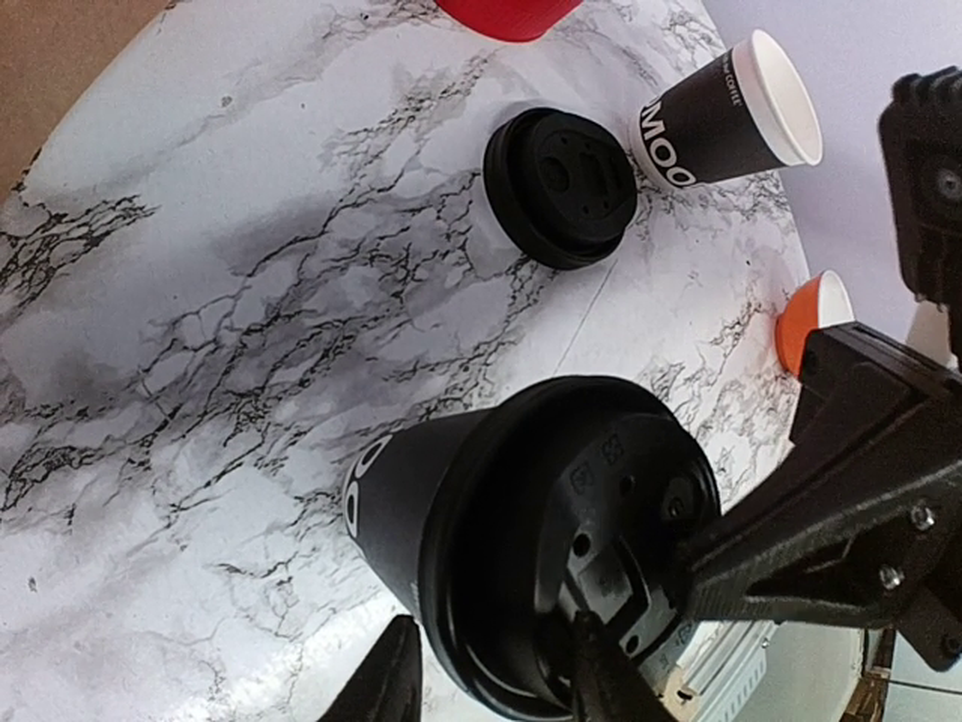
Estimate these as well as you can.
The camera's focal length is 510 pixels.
If you ran a tape measure from the lens to each object, which of the twin black cup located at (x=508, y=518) or the black lid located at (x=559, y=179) would give the larger reading?
Options: the twin black cup | the black lid
the black lid
If a point cloud filter discards everything beyond a cutoff distance, which of the black lid or the twin black cup could survive while the other is cut?
Options: the black lid | the twin black cup
the twin black cup
After mirroring the image left-to-right, which would appear higher, the twin black cup or the black lid?
Options: the black lid | the twin black cup
the black lid
